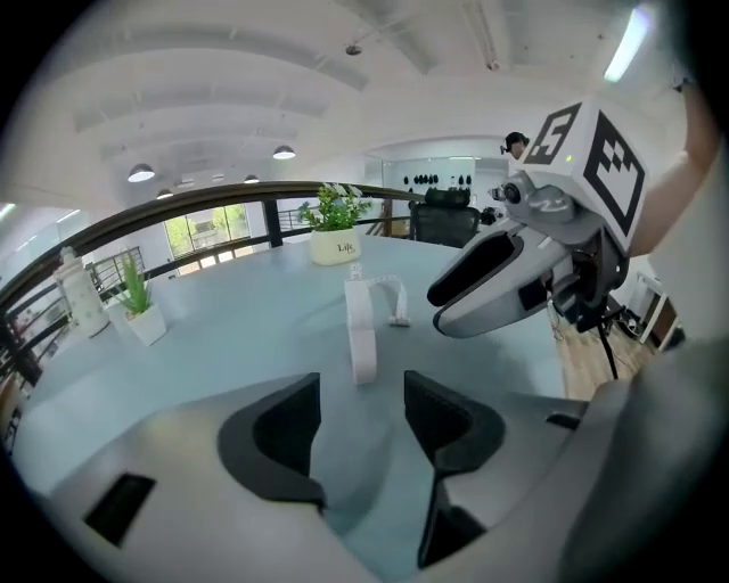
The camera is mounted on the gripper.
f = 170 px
Checking: how far is the case at <361, 333> from my camera right now (cm)? Answer in JSON.
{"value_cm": 13.0}

9 centimetres: is the spot at <423, 363> farther than that from the camera? Answer in JSON.
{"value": true}

Which one's nearer, the spot at <237, 245> or the spot at <425, 167>? Answer in JSON.
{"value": "spot at <237, 245>"}

closer to camera: the spot at <408, 355> or the spot at <219, 229>? Answer in JSON.
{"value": "spot at <408, 355>"}

9 centimetres: is the spot at <468, 341> farther than that from the camera? Answer in JSON.
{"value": true}

From this vantage point, how far off is the spot at <429, 384> (cm)? Answer in JSON.
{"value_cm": 7.6}

